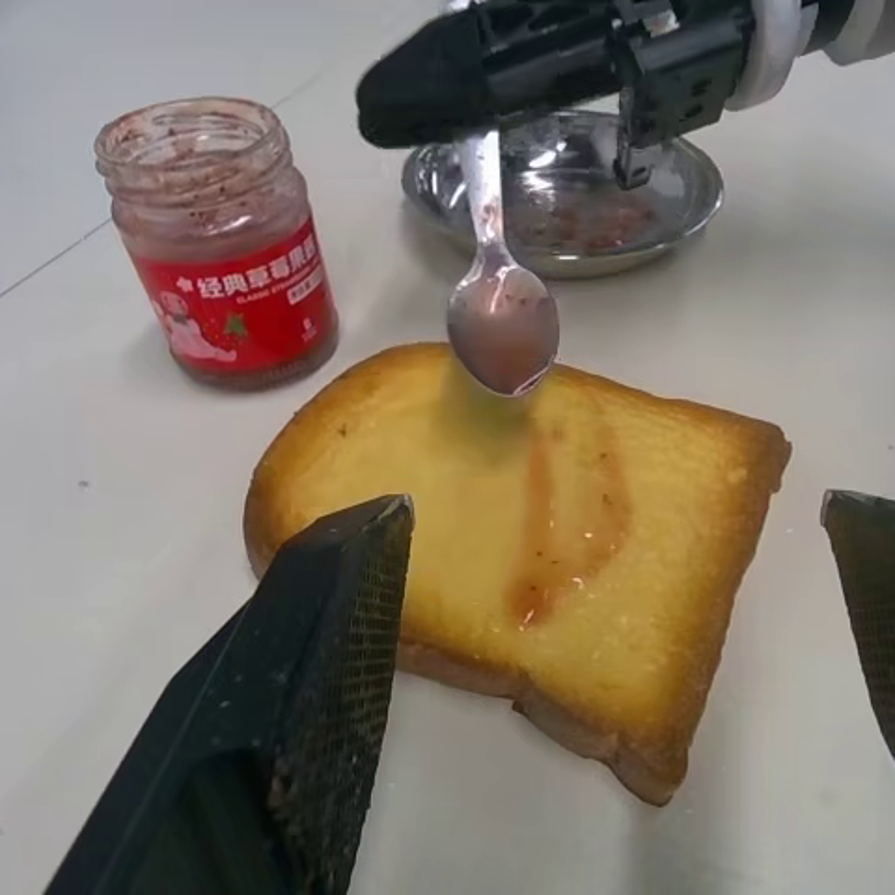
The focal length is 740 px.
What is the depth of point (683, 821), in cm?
15.9
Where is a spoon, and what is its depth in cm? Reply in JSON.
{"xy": [504, 316], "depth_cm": 18.3}
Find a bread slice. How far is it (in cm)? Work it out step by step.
Location: (590, 511)
Endpoints: (259, 465), (728, 619)
Apparent size = sqrt((728 - 259)^2 + (619 - 465)^2) = 494 px
True size ≈ 13.2 cm
Distance = focal length * true size / apparent size = 740 * 13.2 / 494 = 19.8 cm
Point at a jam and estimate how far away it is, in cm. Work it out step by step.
Location: (213, 219)
Endpoints: (179, 101), (263, 386)
Apparent size = sqrt((263 - 179)^2 + (386 - 101)^2) = 297 px
True size ≈ 9.1 cm
Distance = focal length * true size / apparent size = 740 * 9.1 / 297 = 22.7 cm
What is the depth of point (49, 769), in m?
0.164
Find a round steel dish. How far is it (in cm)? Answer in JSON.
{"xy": [573, 224], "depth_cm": 32.5}
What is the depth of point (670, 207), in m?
0.325
